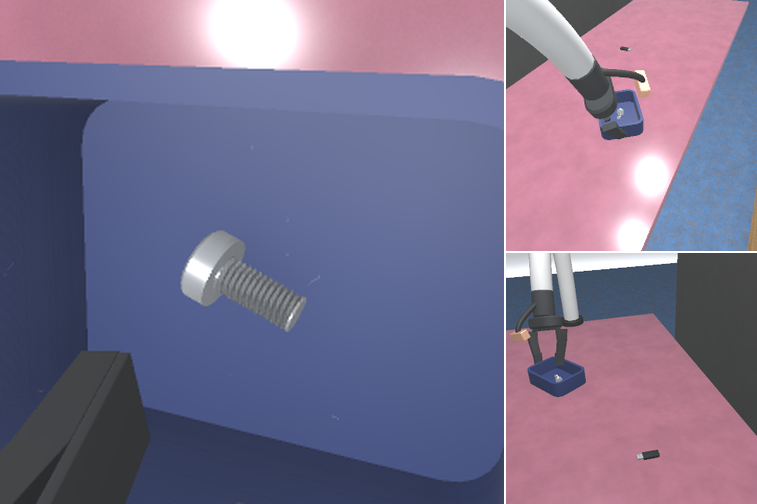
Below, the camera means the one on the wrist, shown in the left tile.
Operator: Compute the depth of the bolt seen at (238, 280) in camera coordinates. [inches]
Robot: Roughly 5.3 inches from the viewpoint.
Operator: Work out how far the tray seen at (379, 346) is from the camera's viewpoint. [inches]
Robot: Depth: 5.4 inches.
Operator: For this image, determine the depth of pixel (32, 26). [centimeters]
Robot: It's roughly 16.3 centimeters from the lens.
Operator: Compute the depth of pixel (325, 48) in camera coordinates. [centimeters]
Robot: It's roughly 12.5 centimeters from the lens.
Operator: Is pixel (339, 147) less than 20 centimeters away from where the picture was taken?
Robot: yes
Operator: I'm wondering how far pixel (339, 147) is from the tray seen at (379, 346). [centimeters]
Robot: Roughly 5.3 centimeters in a straight line.
